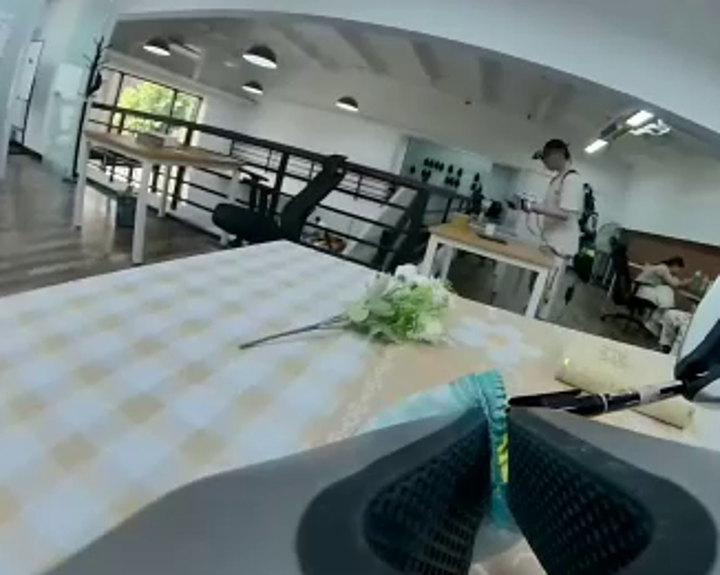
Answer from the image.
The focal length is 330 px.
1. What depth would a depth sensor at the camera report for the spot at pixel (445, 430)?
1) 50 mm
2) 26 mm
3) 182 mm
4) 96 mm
4
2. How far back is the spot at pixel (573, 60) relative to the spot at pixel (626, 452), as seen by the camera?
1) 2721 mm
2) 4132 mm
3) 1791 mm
3
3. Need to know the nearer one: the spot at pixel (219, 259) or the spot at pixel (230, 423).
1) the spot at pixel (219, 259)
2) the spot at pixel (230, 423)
2
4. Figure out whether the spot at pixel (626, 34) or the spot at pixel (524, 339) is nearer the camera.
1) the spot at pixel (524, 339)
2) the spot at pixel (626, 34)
1
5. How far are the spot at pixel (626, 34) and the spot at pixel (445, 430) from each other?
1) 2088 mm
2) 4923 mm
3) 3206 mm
3
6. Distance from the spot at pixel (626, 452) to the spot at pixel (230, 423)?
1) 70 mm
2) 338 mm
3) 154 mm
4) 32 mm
2
